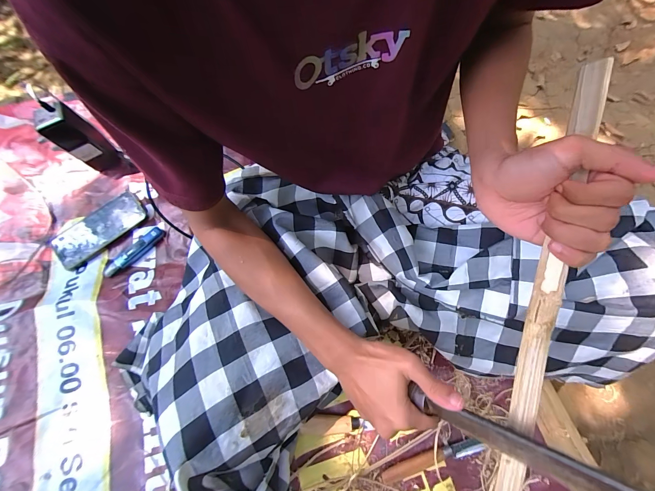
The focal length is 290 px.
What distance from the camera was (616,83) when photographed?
1407 mm

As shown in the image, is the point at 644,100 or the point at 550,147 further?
the point at 644,100

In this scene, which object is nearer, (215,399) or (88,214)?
(215,399)

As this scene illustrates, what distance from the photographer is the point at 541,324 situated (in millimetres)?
230

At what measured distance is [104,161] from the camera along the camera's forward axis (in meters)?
0.610

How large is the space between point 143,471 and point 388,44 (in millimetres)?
622

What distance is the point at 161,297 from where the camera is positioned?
51.2cm

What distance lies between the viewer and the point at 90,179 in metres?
0.630

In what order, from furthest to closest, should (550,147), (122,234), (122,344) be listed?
1. (122,234)
2. (122,344)
3. (550,147)

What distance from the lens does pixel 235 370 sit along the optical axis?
0.324m

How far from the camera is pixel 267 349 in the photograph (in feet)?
1.115

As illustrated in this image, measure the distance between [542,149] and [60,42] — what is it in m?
0.318

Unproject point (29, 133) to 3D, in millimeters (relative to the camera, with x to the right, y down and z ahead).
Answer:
(-663, -249, 650)

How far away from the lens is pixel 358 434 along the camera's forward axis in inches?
17.76

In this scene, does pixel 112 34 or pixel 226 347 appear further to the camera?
pixel 226 347

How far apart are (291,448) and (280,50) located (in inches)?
18.72

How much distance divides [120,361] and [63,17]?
19.20 inches

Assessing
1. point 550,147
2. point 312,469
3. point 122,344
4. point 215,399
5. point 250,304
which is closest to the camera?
point 550,147

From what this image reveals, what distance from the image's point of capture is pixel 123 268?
53.7 cm

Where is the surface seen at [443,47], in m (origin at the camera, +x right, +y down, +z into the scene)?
(0.102, -0.175, 0.257)

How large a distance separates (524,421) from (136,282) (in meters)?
0.573

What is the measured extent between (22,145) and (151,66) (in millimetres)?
722

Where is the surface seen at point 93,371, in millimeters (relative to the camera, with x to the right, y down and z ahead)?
(-380, 203, 473)
